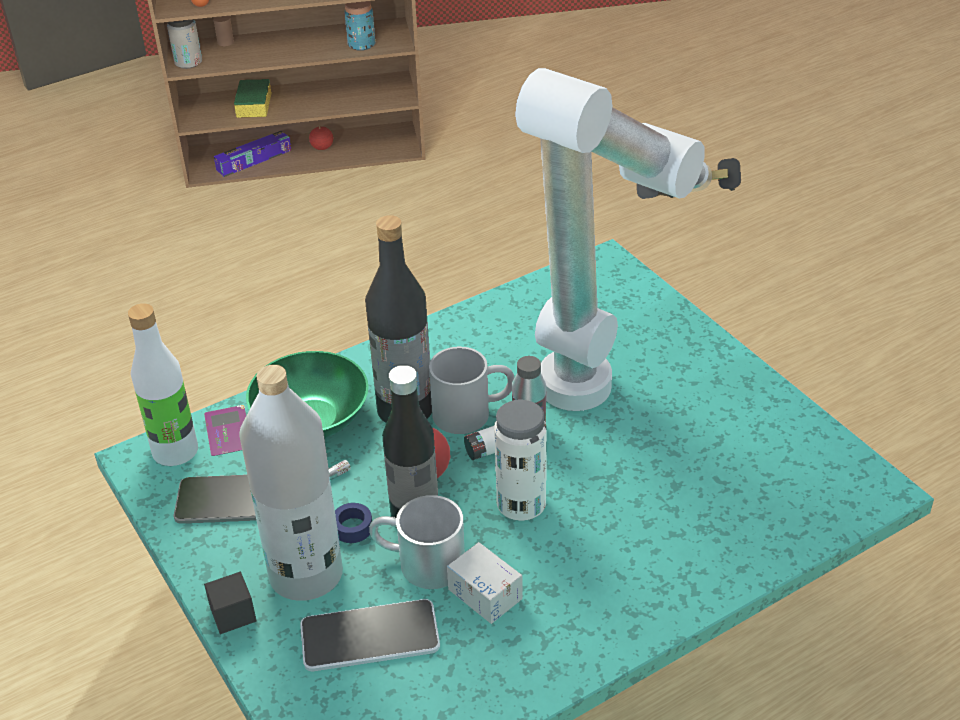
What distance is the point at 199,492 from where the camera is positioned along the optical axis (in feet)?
5.488

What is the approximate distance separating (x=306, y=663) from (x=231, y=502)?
270 millimetres

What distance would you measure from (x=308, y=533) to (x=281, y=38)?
80.21 inches

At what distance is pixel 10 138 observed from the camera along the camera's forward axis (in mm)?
3514

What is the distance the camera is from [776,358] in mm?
2769

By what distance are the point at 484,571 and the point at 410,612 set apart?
96 millimetres

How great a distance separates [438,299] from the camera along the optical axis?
2.949 metres

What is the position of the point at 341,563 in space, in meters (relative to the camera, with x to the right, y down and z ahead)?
(-0.163, 0.239, 1.572)

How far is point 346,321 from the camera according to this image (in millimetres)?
2900

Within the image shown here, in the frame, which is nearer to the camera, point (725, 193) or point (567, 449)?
point (567, 449)

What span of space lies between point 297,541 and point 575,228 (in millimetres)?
486

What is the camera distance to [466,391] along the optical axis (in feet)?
5.587

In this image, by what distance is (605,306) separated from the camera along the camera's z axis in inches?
76.46

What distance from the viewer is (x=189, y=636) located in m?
2.273

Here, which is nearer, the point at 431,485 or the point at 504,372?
the point at 431,485

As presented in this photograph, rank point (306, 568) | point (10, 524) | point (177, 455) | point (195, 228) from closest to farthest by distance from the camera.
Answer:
1. point (306, 568)
2. point (177, 455)
3. point (10, 524)
4. point (195, 228)

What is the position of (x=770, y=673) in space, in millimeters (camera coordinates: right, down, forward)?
(473, 511, 2183)
